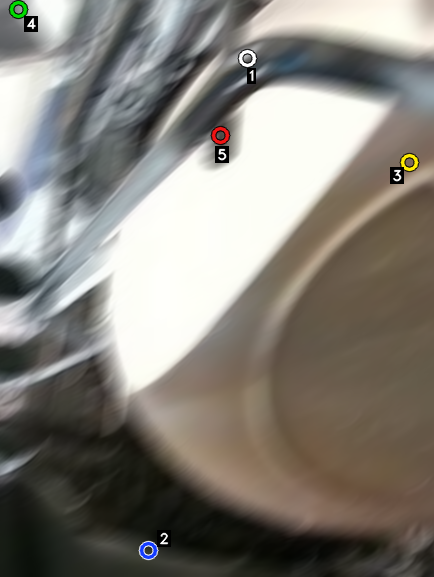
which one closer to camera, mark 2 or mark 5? Mark 2
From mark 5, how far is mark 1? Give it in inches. 0.7 inches
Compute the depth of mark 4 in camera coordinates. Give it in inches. 19.4 inches
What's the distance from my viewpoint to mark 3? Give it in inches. 5.4 inches
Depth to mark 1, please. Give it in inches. 3.2 inches
